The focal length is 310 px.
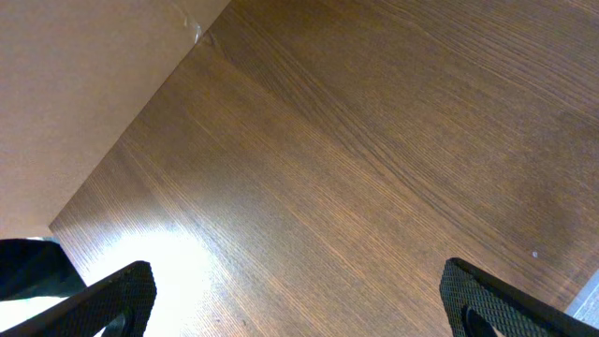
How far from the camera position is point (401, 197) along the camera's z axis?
34.1 cm

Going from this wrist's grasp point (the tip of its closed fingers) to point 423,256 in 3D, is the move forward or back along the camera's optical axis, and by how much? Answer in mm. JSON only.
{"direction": "forward", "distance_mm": 227}

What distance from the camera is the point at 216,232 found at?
396 mm

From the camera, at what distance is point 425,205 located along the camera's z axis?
1.090 feet

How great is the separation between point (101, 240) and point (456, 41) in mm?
553

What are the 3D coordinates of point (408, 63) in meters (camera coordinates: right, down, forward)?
(0.132, -0.130, 0.371)

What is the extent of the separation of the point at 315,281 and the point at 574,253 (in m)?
0.26

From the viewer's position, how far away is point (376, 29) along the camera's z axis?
0.39 metres

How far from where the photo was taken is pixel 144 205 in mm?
437

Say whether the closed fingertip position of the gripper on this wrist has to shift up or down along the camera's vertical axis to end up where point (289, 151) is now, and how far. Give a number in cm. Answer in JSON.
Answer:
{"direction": "up", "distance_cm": 5.7}

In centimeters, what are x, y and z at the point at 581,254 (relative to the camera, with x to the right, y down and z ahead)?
(26.7, 8.0, 28.6)

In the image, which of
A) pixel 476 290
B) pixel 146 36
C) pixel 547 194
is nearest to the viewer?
pixel 476 290

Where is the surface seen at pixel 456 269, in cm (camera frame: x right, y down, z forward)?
(4.5, 2.9, 8.7)

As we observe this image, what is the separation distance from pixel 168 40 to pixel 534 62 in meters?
0.46

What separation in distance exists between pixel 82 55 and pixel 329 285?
395mm

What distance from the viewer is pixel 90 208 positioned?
18.29 inches

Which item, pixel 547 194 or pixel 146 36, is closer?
pixel 547 194

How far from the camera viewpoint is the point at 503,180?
1.038 ft

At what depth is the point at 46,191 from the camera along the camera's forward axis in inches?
17.25

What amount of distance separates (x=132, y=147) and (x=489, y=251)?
49.1 centimetres

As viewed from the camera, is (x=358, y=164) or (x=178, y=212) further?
(x=178, y=212)

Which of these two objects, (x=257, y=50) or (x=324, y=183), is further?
(x=257, y=50)

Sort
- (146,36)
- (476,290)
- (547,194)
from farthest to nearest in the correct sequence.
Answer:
(146,36) > (547,194) > (476,290)

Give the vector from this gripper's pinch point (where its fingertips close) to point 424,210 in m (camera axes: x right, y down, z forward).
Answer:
(0.136, 0.011, 0.236)

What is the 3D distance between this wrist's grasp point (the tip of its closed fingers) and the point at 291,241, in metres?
0.28

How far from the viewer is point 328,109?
38.7 centimetres
